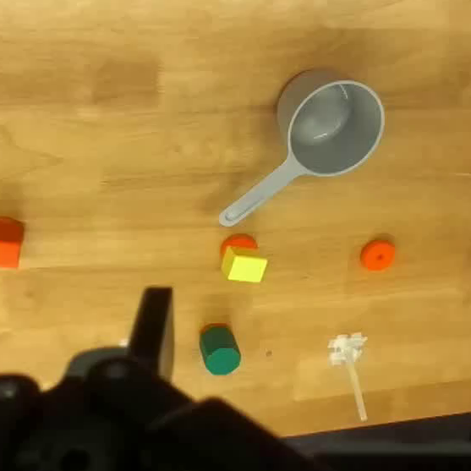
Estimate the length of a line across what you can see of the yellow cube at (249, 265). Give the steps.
Actual size ≈ 4.2 cm
Edges: (222, 262), (265, 267)
Size in pixels = √((265 − 222)² + (267 − 262)²) = 43 px
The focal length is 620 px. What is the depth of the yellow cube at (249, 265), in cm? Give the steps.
Distance = focal length × actual size / size in pixels = 620 × 4.2 / 43 = 60.6 cm
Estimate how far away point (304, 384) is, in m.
0.773
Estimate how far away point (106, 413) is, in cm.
10.7
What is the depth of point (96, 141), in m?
0.545
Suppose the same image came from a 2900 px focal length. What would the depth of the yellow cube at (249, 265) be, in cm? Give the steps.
Distance = focal length × actual size / size in pixels = 2900 × 4.2 / 43 = 283.3 cm
